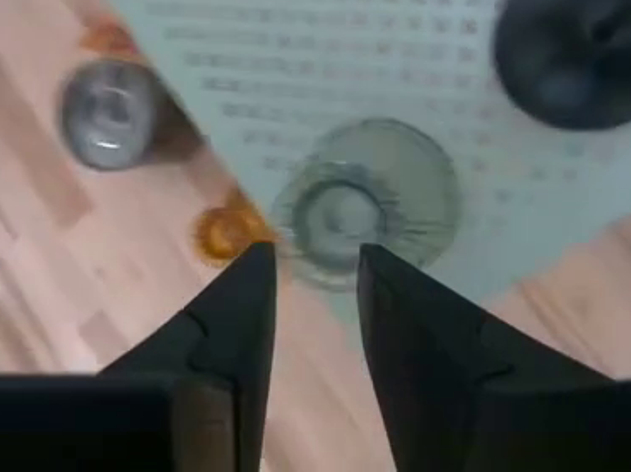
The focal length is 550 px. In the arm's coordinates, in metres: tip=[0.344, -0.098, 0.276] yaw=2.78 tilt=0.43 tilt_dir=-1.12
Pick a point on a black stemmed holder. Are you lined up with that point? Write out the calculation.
Black stemmed holder: pixel (596, 34)
Where the gripper would land: (391, 194)
Offset right in the picture ≈ 0.072 m
Offset up in the picture ≈ 0.062 m
Picture right, in the arm's axes = (cos(yaw), sin(yaw)) = (cos(2.78), sin(2.78)) = (-0.935, 0.354)
Picture up, in the arm's axes = (-sin(yaw), cos(yaw)) = (-0.354, -0.935)
Move = offset right × picture right + offset up × picture up = 0.072 × (-0.935, 0.354) + 0.062 × (-0.354, -0.935) = (-0.089, -0.032) m
New position = tip + move = (0.344, -0.098) + (-0.089, -0.032) = (0.255, -0.130) m
Distance to move = √((-0.089)² + (-0.032)²) = 0.095 m
Lined up (within 0.02 m)? 0.095 ≥ 0.02, so no
